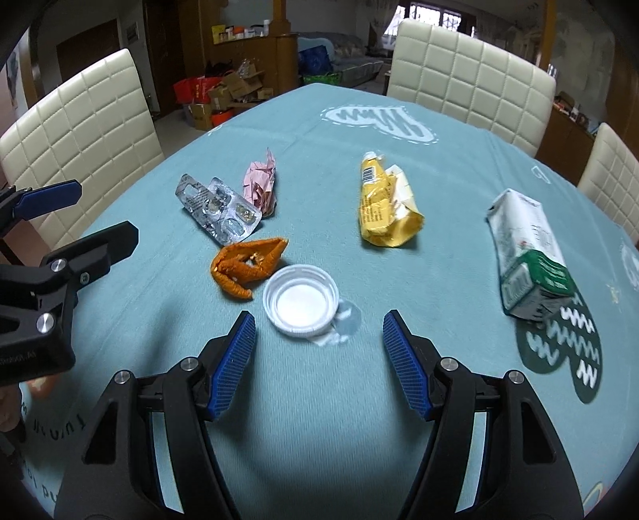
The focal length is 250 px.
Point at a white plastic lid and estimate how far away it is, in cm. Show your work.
Location: (300, 299)
Endpoints: (262, 300), (338, 300)
Span in the image = 338 - 262 = 76 px
Actual span: about 4.0 cm
Distance = focal length * actual span / span in the image = 250 * 4.0 / 76 = 13.2 cm
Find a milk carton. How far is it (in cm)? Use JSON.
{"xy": [524, 243], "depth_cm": 12.1}
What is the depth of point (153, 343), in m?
0.114
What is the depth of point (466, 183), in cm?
21.6
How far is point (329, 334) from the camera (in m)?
0.124
